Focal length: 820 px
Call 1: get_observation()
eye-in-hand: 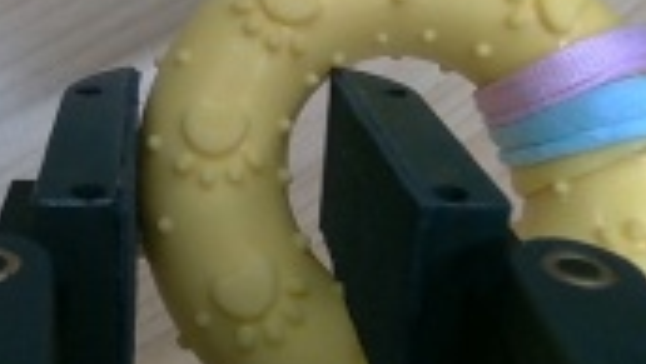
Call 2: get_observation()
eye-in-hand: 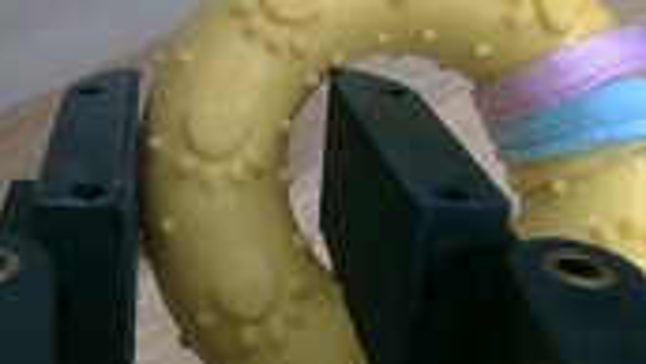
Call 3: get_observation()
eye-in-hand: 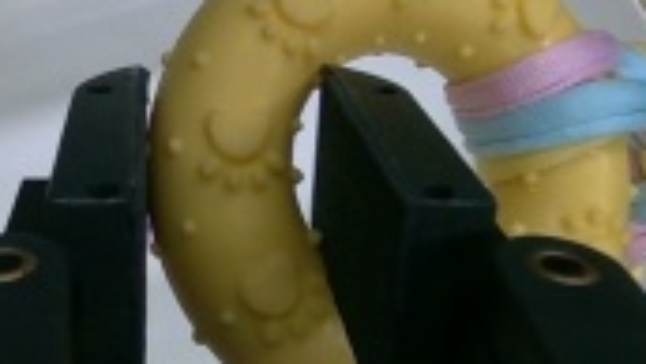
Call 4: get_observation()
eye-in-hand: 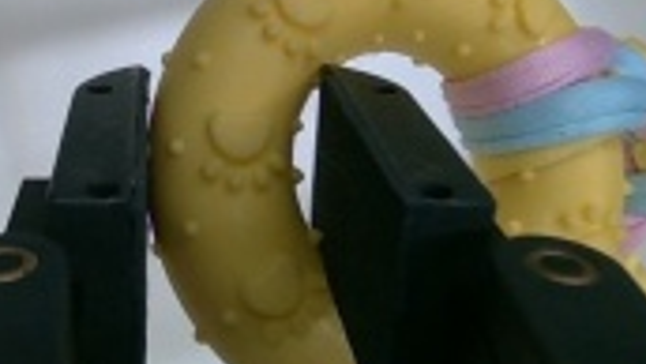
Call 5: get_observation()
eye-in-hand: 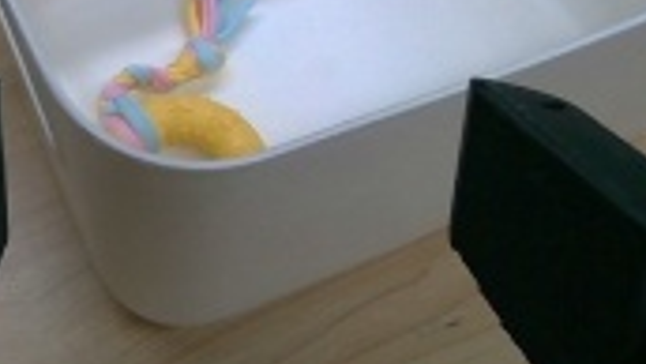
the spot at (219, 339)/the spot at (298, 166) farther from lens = spot at (219, 339)
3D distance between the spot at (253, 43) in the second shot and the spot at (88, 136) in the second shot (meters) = 0.023
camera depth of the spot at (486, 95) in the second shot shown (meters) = 0.113
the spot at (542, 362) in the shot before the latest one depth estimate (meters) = 0.068
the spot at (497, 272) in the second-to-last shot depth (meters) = 0.077
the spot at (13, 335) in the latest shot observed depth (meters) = 0.285
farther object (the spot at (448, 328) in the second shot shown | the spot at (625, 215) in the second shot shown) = spot at (625, 215) in the second shot shown
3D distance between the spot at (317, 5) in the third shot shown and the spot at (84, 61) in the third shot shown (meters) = 0.222
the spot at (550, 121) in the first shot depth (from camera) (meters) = 0.107
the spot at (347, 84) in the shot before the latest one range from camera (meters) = 0.100
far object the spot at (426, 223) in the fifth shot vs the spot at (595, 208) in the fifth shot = spot at (426, 223) in the fifth shot
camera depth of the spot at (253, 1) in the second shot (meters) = 0.096
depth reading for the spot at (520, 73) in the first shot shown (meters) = 0.109
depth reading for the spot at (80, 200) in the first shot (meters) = 0.075
